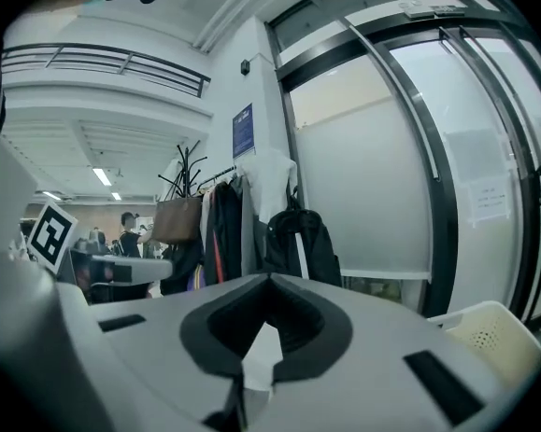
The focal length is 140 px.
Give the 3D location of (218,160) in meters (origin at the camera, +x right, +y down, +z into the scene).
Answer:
(-0.567, -0.592, 1.399)

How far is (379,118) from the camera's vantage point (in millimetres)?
702

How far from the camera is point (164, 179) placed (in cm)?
84.2

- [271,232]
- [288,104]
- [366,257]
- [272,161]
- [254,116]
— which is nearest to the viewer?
[271,232]

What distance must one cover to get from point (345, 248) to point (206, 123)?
215.6cm

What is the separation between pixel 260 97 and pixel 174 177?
0.965 m

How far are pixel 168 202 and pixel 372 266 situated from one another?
1444mm

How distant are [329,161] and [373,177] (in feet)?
1.143

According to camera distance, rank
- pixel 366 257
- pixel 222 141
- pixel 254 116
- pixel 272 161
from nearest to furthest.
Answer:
1. pixel 272 161
2. pixel 366 257
3. pixel 254 116
4. pixel 222 141

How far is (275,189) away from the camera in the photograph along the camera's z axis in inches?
27.48

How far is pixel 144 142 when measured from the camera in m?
1.736

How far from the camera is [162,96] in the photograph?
41.16 inches

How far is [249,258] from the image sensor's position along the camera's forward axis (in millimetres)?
660

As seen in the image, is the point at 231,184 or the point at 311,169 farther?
the point at 311,169

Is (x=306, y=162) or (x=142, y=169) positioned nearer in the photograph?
(x=306, y=162)

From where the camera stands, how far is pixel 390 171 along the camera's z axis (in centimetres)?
71.7

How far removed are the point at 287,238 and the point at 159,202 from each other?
35.04 inches

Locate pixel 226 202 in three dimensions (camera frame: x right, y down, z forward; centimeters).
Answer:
(-25.1, -7.9, 77.9)

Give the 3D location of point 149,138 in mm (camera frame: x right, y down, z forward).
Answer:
(-2013, -1261, 1705)

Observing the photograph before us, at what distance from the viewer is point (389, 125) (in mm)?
669

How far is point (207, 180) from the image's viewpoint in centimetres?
115.5

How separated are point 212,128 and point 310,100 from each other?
1.232 meters

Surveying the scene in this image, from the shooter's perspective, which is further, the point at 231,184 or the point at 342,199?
the point at 342,199
